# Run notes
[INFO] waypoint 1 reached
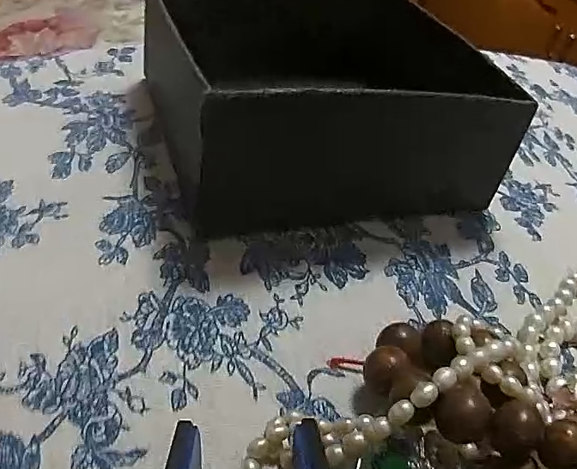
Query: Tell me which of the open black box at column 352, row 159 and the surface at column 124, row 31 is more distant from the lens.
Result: surface at column 124, row 31
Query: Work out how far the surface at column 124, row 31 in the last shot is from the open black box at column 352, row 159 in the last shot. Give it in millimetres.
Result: 958
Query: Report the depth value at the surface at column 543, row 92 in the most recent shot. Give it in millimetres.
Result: 353
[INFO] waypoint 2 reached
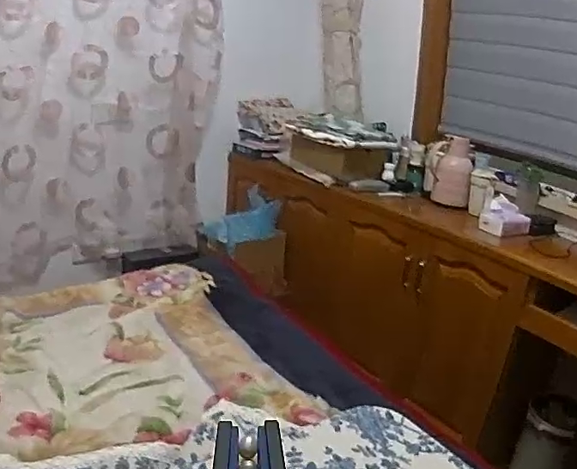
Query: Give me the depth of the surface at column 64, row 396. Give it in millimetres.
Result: 968
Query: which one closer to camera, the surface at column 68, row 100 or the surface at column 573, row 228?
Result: surface at column 573, row 228
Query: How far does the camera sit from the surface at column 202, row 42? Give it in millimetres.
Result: 2187
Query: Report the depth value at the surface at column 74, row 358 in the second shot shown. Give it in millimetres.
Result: 1106
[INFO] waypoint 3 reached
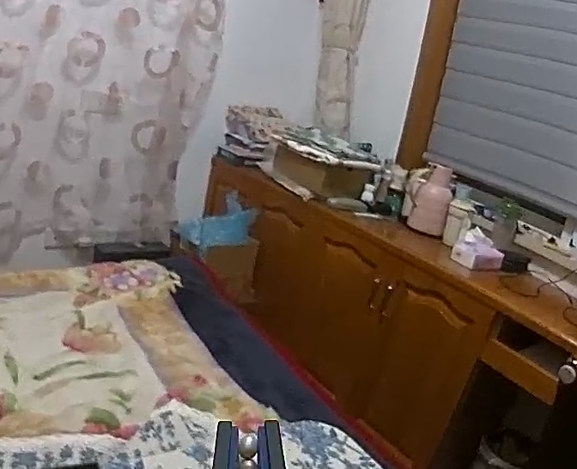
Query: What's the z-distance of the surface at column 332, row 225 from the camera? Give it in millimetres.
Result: 1844
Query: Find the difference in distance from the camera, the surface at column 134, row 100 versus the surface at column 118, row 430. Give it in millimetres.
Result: 1237
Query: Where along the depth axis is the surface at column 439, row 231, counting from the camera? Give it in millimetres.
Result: 1788
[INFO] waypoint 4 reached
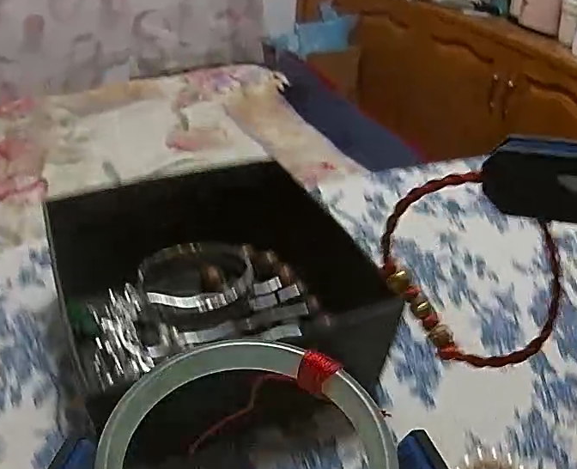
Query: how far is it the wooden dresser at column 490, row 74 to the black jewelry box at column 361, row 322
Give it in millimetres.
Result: 1477
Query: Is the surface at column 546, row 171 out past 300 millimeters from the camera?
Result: Nope
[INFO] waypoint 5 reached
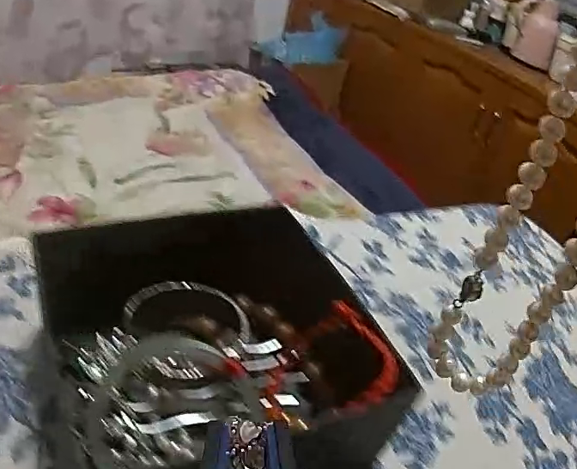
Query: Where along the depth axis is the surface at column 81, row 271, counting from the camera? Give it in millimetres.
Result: 230
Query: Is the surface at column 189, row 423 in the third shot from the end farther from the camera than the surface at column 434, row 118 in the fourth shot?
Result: Nope
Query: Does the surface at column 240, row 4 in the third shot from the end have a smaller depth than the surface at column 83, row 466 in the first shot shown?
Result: Nope
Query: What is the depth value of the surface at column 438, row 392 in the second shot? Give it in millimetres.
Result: 1597
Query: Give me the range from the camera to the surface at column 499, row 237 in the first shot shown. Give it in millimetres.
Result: 209
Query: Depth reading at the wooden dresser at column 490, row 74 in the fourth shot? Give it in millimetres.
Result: 1452
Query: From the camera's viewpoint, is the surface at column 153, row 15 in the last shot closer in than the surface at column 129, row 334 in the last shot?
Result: Nope
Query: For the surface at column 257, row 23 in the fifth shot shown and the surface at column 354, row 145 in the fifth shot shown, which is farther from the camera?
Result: surface at column 257, row 23 in the fifth shot shown
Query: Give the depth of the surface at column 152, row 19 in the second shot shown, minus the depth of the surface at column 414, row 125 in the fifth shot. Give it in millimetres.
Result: 334
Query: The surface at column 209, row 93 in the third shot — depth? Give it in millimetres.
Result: 2298
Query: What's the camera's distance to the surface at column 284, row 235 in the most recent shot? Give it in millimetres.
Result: 268
